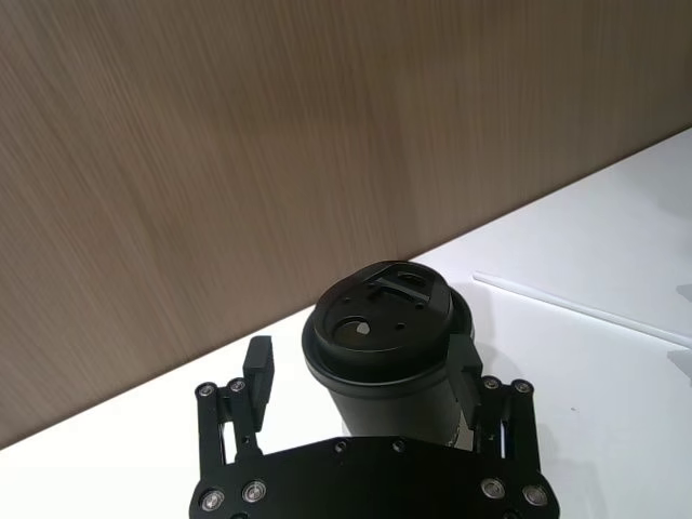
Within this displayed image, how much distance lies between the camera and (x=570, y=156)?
515 mm

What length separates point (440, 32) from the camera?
1.246ft

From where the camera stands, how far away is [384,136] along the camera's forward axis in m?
0.39

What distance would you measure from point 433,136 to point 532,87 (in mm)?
134

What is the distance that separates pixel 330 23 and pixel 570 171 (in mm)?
355

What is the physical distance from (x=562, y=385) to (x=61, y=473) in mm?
372

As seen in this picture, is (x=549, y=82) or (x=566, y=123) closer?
(x=549, y=82)

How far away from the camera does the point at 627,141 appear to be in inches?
21.81

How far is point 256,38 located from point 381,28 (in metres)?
0.11

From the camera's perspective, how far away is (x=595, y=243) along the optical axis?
16.62 inches

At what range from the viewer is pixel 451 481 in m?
0.10

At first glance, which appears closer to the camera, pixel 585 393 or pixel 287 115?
pixel 585 393

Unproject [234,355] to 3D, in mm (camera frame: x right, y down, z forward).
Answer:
(-102, 82, 387)

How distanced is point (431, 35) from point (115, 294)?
1.143ft

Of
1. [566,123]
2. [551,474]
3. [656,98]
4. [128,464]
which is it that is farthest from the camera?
[656,98]

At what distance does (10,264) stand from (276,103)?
0.23 meters

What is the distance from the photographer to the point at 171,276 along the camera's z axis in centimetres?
35.2

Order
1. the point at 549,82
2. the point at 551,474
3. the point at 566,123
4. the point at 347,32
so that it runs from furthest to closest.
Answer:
the point at 566,123 > the point at 549,82 > the point at 347,32 > the point at 551,474

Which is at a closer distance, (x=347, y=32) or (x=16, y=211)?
(x=16, y=211)

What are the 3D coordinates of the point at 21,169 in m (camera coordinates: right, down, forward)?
(-0.217, -0.064, 0.281)

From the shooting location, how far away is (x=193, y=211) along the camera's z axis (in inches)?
13.41

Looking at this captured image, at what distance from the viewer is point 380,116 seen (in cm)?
38.3

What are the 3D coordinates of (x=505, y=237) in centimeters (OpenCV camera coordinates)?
(17.3, -3.0, 46.3)
